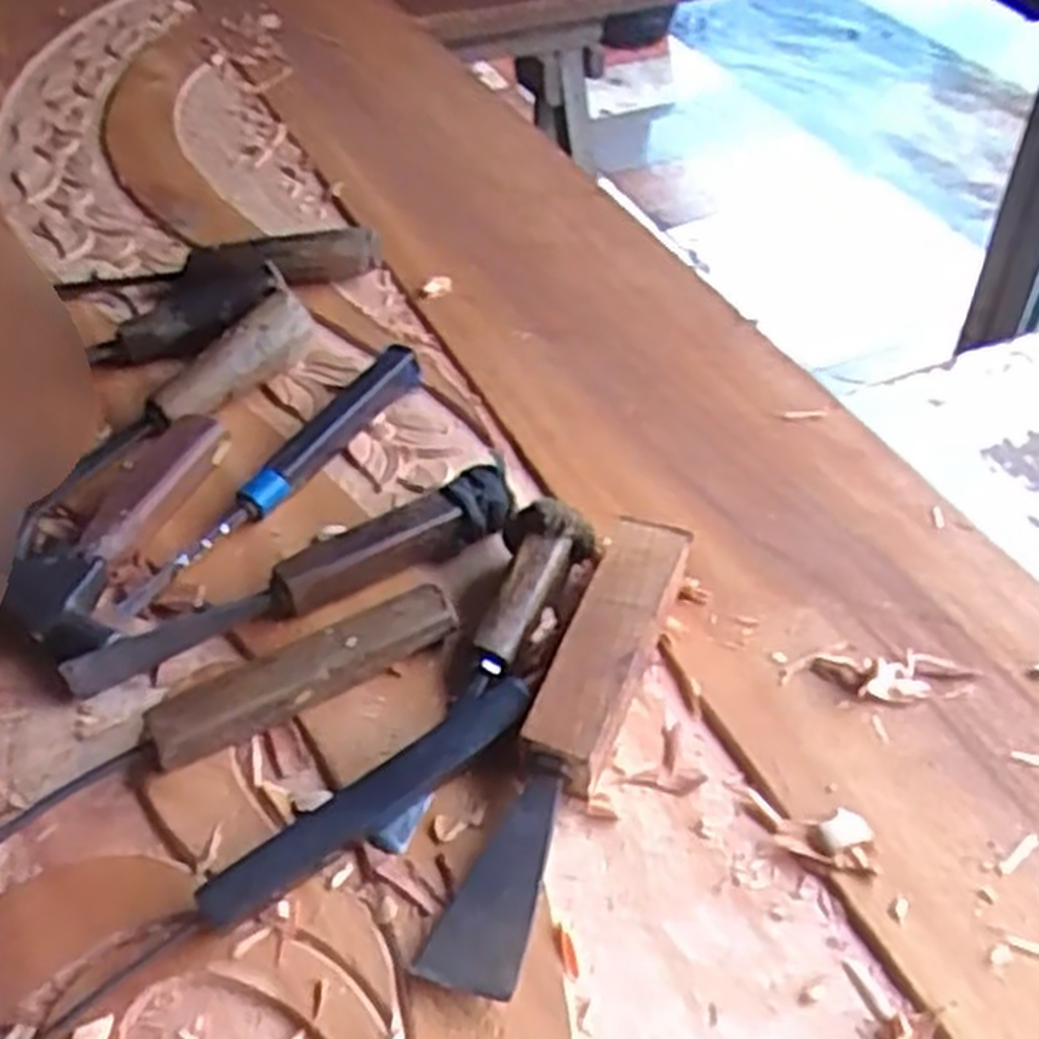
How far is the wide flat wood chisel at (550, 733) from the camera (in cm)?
44.0
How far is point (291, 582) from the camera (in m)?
0.494
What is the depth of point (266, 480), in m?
0.563
